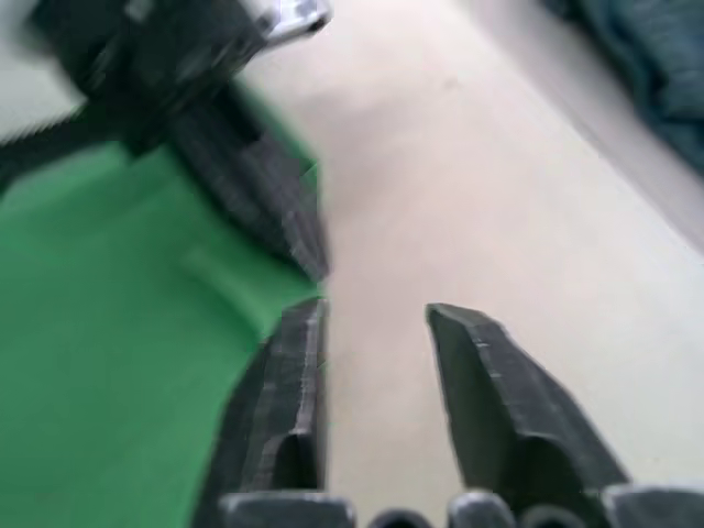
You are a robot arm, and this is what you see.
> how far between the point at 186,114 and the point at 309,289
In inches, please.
2.6 inches
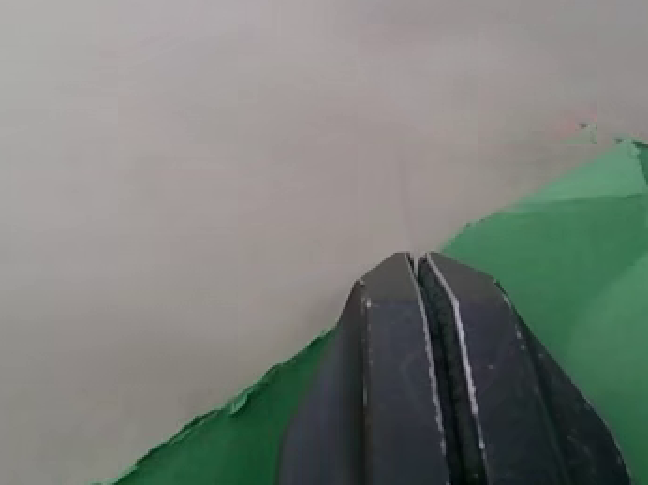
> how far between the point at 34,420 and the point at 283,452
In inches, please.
2.1 inches
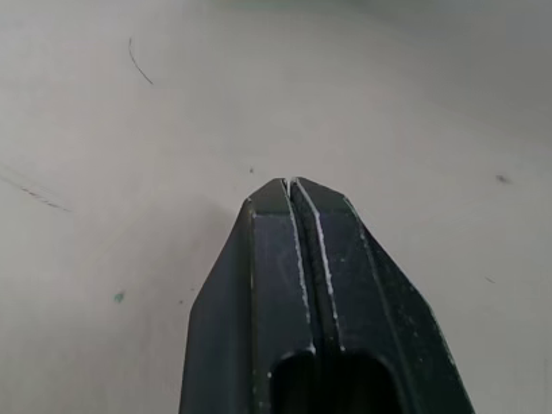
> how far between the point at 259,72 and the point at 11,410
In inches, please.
4.1 inches
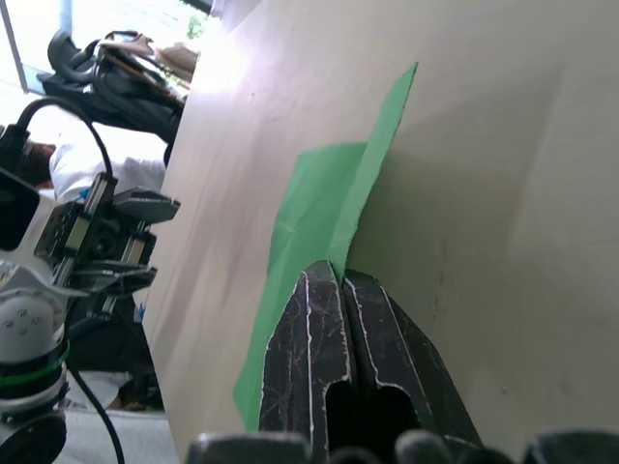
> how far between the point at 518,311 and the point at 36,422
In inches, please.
15.3 inches
